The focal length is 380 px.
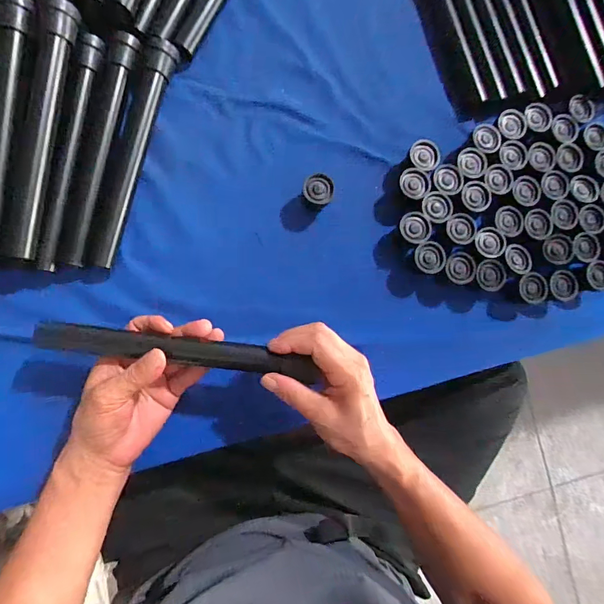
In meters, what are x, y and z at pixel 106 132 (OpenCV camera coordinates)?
(-0.202, -0.176, 0.390)

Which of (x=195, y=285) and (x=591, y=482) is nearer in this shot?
(x=195, y=285)

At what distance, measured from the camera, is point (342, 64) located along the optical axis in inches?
17.43

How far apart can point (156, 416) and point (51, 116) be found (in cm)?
30.5

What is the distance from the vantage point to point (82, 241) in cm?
37.7

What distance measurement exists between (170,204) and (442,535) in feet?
1.394

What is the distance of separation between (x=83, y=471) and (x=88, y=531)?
0.053 meters

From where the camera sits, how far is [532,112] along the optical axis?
44.0cm

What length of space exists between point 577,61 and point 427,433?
0.513 m

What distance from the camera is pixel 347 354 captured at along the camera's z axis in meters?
0.330

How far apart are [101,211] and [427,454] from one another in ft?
1.787

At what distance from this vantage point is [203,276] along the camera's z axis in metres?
0.406

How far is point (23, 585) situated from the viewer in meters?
0.293

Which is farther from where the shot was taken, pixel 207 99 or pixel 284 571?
pixel 207 99

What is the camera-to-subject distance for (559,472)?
116.7cm

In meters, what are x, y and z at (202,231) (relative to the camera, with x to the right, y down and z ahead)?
(-0.109, -0.077, 0.415)

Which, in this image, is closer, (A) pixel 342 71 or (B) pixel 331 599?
(B) pixel 331 599

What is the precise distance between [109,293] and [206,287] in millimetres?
96

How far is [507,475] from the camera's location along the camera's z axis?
1.147 metres

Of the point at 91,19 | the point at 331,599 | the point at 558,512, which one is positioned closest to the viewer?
the point at 331,599

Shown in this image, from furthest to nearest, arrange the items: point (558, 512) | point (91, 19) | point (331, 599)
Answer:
point (558, 512)
point (91, 19)
point (331, 599)

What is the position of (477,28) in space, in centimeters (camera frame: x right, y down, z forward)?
(21.5, -33.6, 46.2)

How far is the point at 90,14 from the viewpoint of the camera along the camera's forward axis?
1.253 feet
